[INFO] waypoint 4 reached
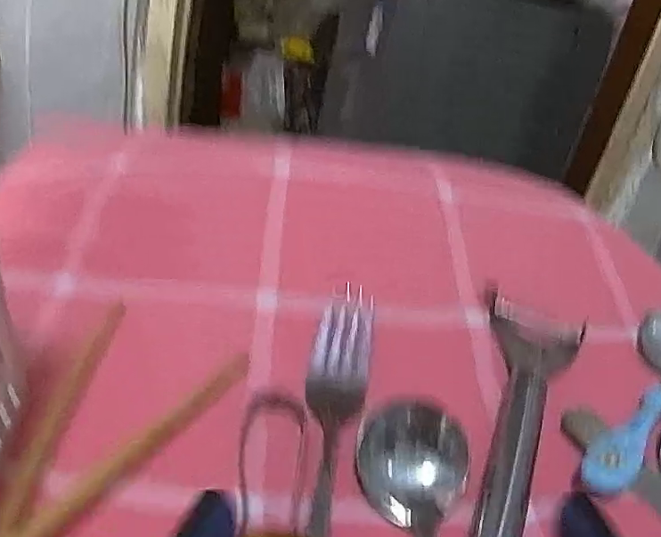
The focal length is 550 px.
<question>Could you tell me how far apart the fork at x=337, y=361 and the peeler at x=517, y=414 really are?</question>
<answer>roughly 0.080 m</answer>
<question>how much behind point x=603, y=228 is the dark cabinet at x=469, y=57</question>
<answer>roughly 0.686 m</answer>
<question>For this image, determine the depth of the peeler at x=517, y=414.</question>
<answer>roughly 0.207 m</answer>
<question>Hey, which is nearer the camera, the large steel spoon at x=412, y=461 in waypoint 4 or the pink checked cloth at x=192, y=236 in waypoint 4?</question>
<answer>the large steel spoon</answer>
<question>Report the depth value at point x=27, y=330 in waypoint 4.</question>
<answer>roughly 0.222 m</answer>
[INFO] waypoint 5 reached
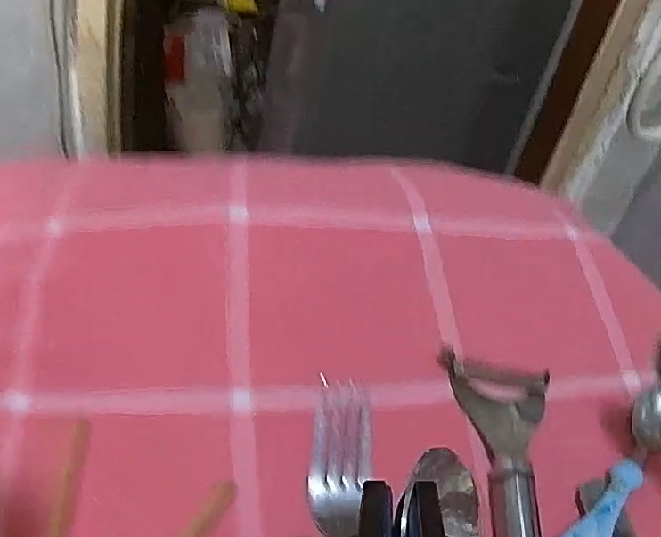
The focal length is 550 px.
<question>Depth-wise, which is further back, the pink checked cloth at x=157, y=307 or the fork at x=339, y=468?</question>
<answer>the pink checked cloth</answer>
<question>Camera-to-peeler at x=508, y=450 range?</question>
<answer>roughly 0.221 m</answer>
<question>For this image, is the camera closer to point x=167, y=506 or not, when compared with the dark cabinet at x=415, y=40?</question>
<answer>yep</answer>
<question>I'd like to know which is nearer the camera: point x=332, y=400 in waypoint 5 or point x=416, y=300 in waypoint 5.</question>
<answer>point x=332, y=400 in waypoint 5</answer>
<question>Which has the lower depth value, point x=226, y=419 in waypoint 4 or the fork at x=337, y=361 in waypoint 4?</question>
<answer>point x=226, y=419 in waypoint 4</answer>
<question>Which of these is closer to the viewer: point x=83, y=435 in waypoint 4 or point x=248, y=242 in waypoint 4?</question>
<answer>point x=83, y=435 in waypoint 4</answer>
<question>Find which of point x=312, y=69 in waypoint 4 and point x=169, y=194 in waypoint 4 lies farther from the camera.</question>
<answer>point x=312, y=69 in waypoint 4</answer>
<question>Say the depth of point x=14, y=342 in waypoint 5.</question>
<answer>roughly 0.226 m</answer>
